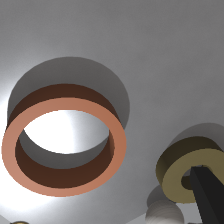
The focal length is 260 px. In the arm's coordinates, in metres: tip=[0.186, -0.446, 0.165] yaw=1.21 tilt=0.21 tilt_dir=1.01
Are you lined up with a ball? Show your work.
Ball: pixel (164, 213)
Going straight down, the gripper lands at: (72, 72)
Offset right in the image ~ 0.077 m
Offset up in the image ~ -0.143 m
Image right, in the arm's axes = (cos(yaw), sin(yaw)) = (cos(1.21), sin(1.21)) = (0.353, 0.936)
Image up, in the arm's axes = (-sin(yaw), cos(yaw)) = (-0.936, 0.353)
Move = offset right * image right + offset up * image up = 0.077 * (0.353, 0.936) + (-0.143) * (-0.936, 0.353) = (0.161, 0.022) m
New position = tip + move = (0.186, -0.446) + (0.161, 0.022) = (0.347, -0.424) m
Length of the move = sqrt(0.161**2 + 0.022**2) = 0.162 m
Lined up (within 0.02 m)? 0.162 >= 0.02, so no
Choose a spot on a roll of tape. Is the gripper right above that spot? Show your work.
Roll of tape: pixel (68, 177)
Going straight down, the gripper lands at: (72, 72)
Offset right in the image ~ -0.012 m
Offset up in the image ~ -0.094 m
Image right, in the arm's axes = (cos(yaw), sin(yaw)) = (cos(1.21), sin(1.21)) = (0.353, 0.936)
Image up, in the arm's axes = (-sin(yaw), cos(yaw)) = (-0.936, 0.353)
Move = offset right * image right + offset up * image up = -0.012 * (0.353, 0.936) + (-0.094) * (-0.936, 0.353) = (0.084, -0.044) m
New position = tip + move = (0.186, -0.446) + (0.084, -0.044) = (0.270, -0.490) m
Length of the move = sqrt(0.084**2 + (-0.044)**2) = 0.095 m
Lined up (within 0.02 m)? 0.095 >= 0.02, so no
